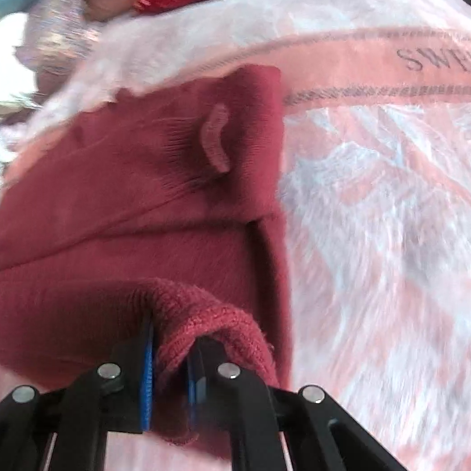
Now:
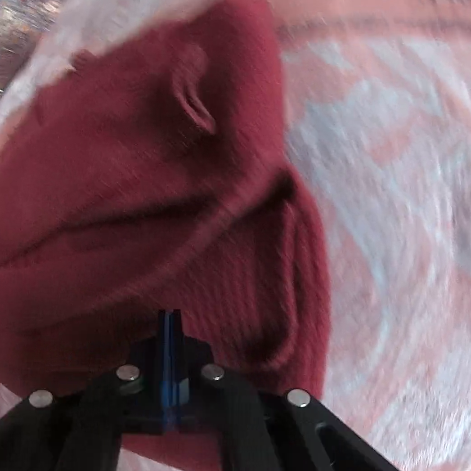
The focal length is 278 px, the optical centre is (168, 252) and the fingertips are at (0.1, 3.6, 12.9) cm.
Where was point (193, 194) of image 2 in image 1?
[206, 219]
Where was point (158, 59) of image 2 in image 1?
[190, 108]
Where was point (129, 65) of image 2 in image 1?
[165, 109]
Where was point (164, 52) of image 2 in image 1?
[195, 104]
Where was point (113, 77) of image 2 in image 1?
[151, 117]
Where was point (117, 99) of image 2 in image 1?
[153, 137]
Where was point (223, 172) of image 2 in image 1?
[231, 204]
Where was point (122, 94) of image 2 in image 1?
[158, 133]
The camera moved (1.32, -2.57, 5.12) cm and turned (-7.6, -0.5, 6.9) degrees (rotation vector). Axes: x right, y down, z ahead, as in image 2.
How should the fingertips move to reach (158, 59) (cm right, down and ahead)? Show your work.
Same point in image 1: (190, 108)
Lens distortion: too large to triangulate
Depth ≈ 17.1 cm
Right of the camera ≈ -0.7 cm
Down from the camera ≈ -14.5 cm
Offset = (right, down, depth) - fingertips = (-0.7, -14.5, 17.1) - (0.1, 3.6, 12.9) = (-0.8, -18.1, 4.2) cm
Between the fingers? no
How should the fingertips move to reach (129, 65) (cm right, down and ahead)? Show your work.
Same point in image 1: (165, 109)
Lens distortion: too large to triangulate
Depth ≈ 19.2 cm
Right of the camera ≈ -3.2 cm
Down from the camera ≈ -15.6 cm
Offset = (right, down, depth) - fingertips = (-3.2, -15.6, 19.2) - (0.1, 3.6, 12.9) = (-3.3, -19.2, 6.3) cm
Between the fingers? no
